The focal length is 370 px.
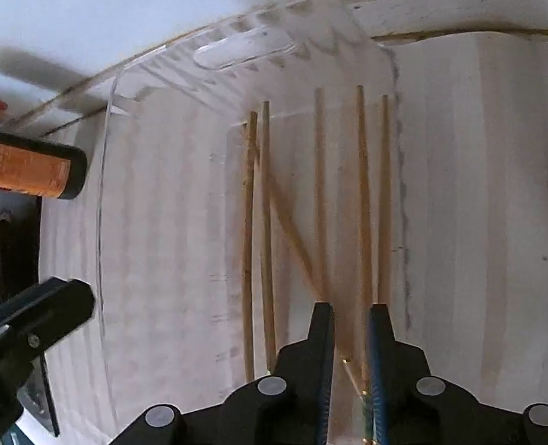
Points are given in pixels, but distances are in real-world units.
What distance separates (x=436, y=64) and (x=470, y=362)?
0.18 metres

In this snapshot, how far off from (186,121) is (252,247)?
12.1cm

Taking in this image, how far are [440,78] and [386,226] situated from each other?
0.322 feet

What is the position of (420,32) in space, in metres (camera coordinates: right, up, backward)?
(0.090, 0.126, -0.203)

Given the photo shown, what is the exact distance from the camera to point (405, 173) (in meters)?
0.20

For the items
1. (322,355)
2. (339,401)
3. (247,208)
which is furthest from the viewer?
(247,208)

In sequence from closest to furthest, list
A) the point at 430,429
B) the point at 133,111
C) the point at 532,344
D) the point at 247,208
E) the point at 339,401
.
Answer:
the point at 430,429 < the point at 532,344 < the point at 339,401 < the point at 247,208 < the point at 133,111

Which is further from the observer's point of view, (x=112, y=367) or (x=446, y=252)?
(x=112, y=367)

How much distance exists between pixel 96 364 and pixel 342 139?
0.34 m

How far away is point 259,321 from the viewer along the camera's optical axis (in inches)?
9.68

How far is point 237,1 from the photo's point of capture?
0.22 metres

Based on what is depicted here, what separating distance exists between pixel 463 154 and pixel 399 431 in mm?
170

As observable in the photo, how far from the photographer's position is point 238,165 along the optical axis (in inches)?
10.20

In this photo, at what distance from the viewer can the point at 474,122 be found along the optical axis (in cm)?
18.4

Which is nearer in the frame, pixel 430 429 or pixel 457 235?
pixel 430 429

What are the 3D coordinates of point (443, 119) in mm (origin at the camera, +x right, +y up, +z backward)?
(97, 62, -193)

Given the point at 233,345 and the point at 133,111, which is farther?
the point at 133,111

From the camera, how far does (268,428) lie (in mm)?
69

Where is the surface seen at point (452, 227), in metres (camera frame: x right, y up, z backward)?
(0.099, -0.003, -0.189)

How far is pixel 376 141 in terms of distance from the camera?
0.21m

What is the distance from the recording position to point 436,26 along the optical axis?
19.6 cm

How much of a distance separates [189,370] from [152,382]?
5.4cm

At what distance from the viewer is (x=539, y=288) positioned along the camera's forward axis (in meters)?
0.16
